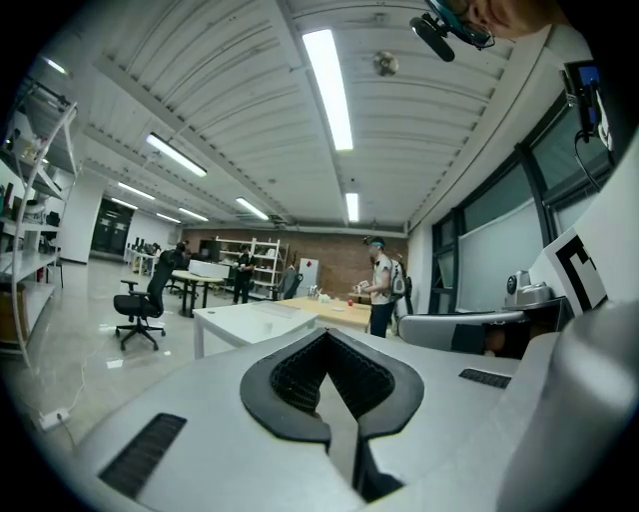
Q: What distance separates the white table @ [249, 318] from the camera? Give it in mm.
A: ~876 mm
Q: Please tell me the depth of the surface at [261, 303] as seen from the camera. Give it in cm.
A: ~126.0 cm
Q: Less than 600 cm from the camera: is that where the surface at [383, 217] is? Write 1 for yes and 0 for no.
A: 1
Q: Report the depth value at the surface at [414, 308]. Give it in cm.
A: ~309.2 cm
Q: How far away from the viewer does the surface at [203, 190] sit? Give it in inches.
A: ~129.5 in
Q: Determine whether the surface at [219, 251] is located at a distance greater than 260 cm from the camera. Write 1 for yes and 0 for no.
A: 1
